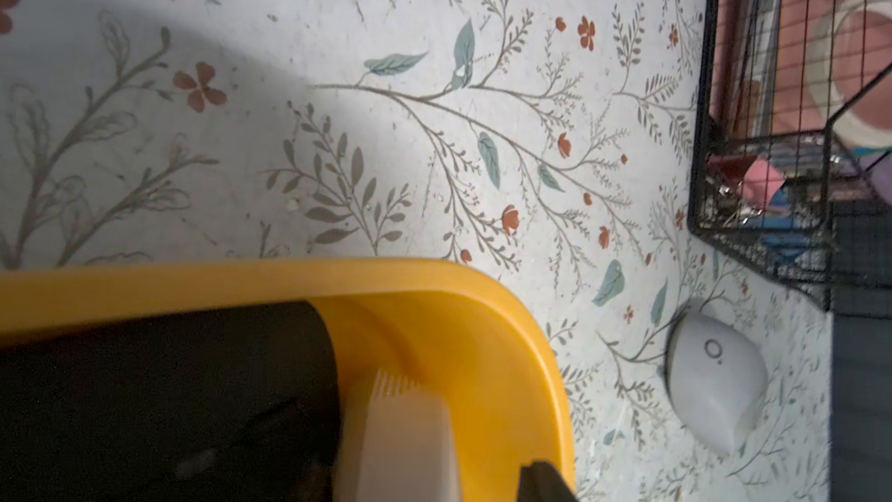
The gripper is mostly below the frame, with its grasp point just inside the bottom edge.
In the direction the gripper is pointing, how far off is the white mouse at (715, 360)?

15.3 centimetres in the pointing direction.

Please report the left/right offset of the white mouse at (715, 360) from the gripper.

Roughly 18.2 centimetres right.

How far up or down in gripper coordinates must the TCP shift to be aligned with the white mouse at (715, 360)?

It's 10.5 centimetres down in the gripper's frame.

